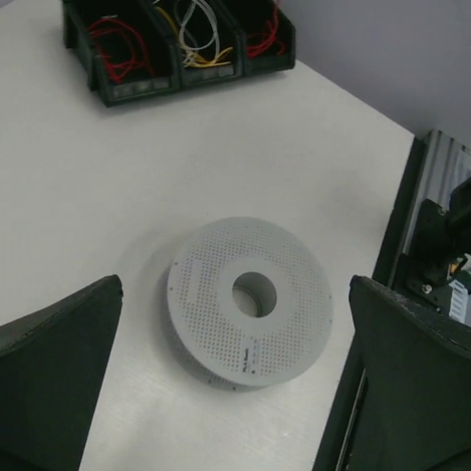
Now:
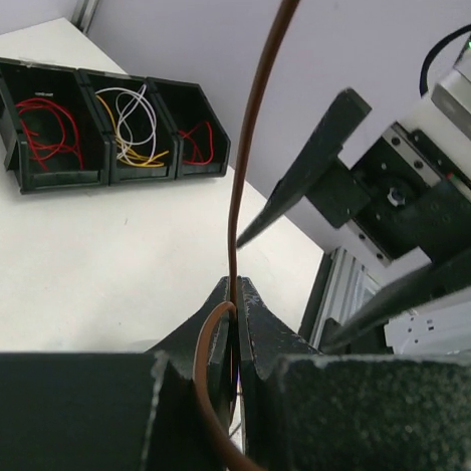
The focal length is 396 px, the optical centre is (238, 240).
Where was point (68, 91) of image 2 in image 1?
[130, 8]
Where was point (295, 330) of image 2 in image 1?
[387, 214]
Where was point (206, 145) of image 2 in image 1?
[269, 36]
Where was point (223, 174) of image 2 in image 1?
[292, 66]
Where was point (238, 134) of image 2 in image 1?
[304, 23]
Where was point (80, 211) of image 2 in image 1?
[159, 119]
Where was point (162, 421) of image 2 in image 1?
on the gripper
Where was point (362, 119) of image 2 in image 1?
out of view
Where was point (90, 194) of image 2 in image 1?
[166, 103]
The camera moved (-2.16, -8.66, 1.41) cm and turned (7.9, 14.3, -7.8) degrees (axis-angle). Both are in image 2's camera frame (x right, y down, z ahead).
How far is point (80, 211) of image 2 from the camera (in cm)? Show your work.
Match in image 1: (159, 119)
Lens distortion: small
Without the rotation = (159, 119) rotated by (-7.9, -14.3, 7.8) degrees = (68, 153)
Shift in y = 153 - 211 = -58 px
Pixels from centre = 153 - 240 = -87 px
Depth = (focal length · move down - pixels from centre · move ahead) / shift = (396 · (-8.66) - (-87) · 1.41) / (-58) = (-3429.36 - (-122.67)) / (-58) = -3306.69 / (-58) = 57.0 cm
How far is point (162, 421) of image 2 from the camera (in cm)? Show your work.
Match in image 1: it moves with the camera, so can't triangulate
Depth by eye ≈ 3.5 cm
